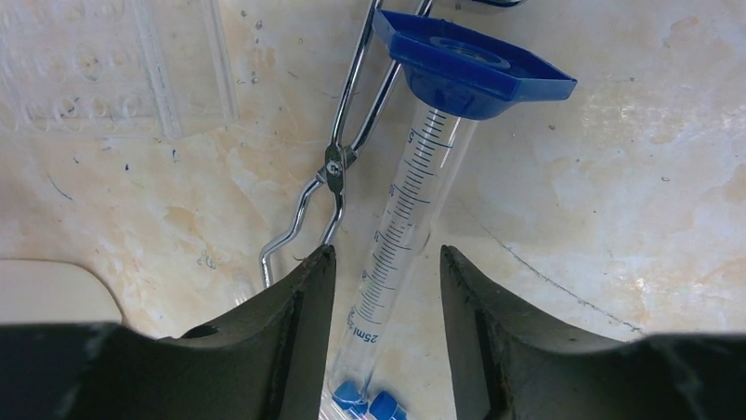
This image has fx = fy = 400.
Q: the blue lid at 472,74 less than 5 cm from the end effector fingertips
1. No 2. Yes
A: 1
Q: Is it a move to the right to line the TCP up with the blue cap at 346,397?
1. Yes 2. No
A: 2
